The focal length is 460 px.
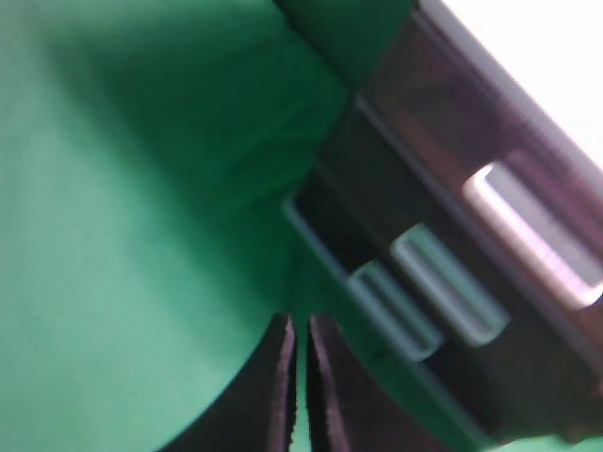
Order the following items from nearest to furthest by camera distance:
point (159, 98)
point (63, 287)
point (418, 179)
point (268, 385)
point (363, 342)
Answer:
1. point (268, 385)
2. point (418, 179)
3. point (63, 287)
4. point (363, 342)
5. point (159, 98)

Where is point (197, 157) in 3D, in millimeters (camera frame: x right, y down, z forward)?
(-123, -59, 534)

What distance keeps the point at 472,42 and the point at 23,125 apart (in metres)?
0.445

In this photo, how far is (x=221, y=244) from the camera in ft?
1.594

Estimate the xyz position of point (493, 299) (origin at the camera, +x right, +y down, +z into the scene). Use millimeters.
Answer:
(146, 70, 359)

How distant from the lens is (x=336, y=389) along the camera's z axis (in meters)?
0.080

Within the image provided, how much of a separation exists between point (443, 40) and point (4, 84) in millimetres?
463

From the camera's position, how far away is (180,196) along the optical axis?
501 millimetres

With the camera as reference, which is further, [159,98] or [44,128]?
[159,98]

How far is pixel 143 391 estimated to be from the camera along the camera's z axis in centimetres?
39.4

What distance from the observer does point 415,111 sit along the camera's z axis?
340mm

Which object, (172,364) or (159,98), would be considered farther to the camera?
(159,98)

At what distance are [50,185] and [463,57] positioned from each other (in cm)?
39.8

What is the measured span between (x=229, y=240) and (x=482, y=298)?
25.6cm

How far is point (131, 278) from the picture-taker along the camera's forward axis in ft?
1.442

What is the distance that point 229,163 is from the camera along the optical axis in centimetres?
54.3

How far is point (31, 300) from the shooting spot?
0.405 meters

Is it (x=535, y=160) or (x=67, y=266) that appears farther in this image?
(x=67, y=266)

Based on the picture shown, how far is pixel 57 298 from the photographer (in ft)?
1.351

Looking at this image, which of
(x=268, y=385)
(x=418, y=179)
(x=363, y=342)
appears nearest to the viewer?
(x=268, y=385)

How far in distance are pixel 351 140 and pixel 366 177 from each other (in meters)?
0.035

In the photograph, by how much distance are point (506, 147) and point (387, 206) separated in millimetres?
128

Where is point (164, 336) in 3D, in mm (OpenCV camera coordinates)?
(-126, 116, 421)
